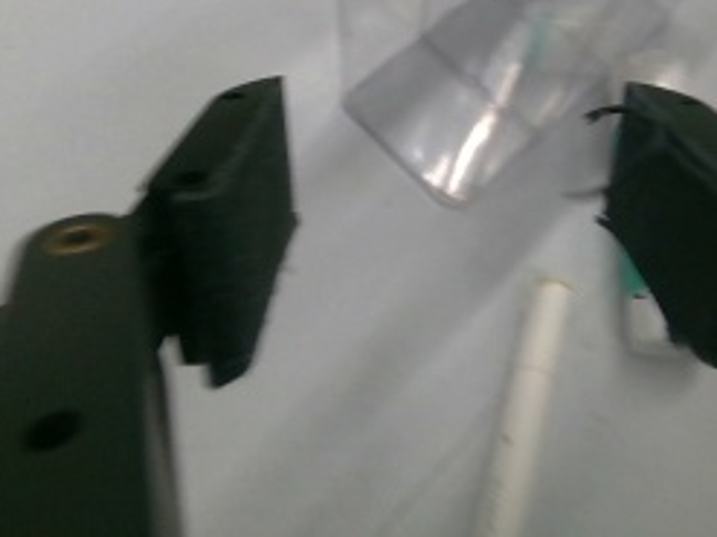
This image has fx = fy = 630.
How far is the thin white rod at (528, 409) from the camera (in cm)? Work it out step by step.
Real size ≈ 1.3 cm
Endpoints: (499, 403), (548, 414)
Apparent size = √((548 − 499)² + (414 − 403)²) = 50 px
Distance = focal length × real size / apparent size = 630 × 1.3 / 50 = 16.4 cm
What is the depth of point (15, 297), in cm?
6.7
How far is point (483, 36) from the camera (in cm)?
13.6
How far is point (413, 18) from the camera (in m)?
0.155
